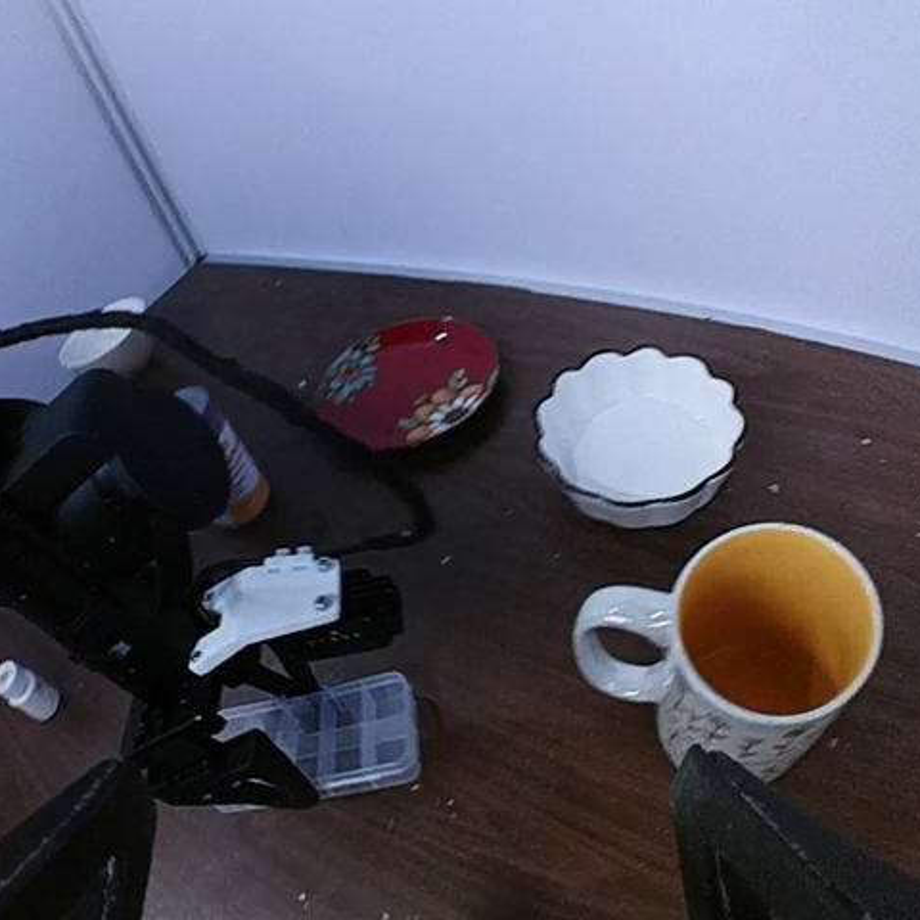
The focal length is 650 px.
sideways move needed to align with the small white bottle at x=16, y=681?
left: 28.2 centimeters
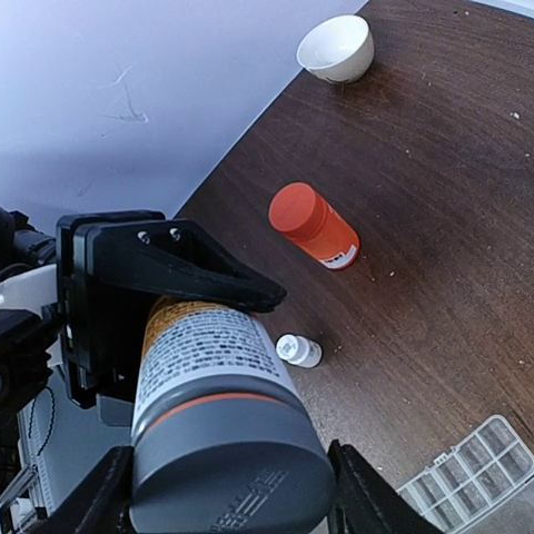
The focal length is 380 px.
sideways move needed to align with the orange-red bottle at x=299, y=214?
right: 6.3 centimeters
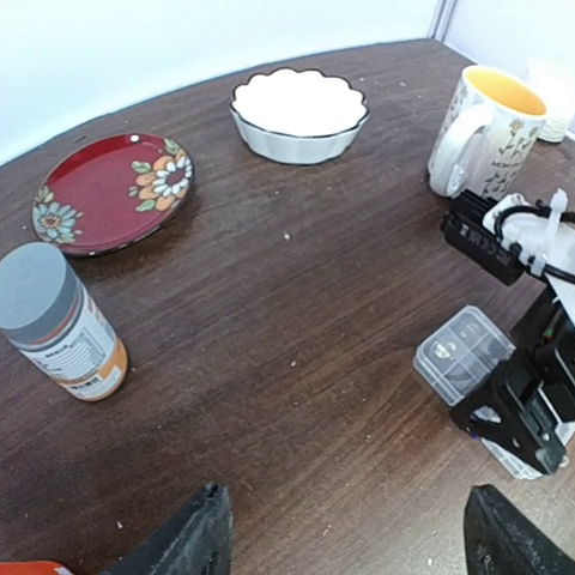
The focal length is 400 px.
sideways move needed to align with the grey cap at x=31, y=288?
left: 15.3 centimeters
